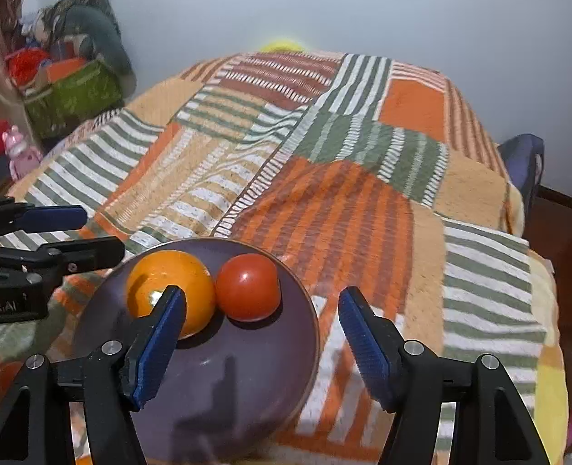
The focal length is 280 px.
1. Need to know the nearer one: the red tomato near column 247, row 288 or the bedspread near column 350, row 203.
The red tomato.
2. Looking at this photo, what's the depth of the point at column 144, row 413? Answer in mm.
148 mm.
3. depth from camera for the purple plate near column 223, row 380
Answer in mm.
171 mm.
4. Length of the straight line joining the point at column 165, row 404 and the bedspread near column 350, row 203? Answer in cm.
25.9 cm.
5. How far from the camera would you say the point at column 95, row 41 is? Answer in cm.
94.1 cm.
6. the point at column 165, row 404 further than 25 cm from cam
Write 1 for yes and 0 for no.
0
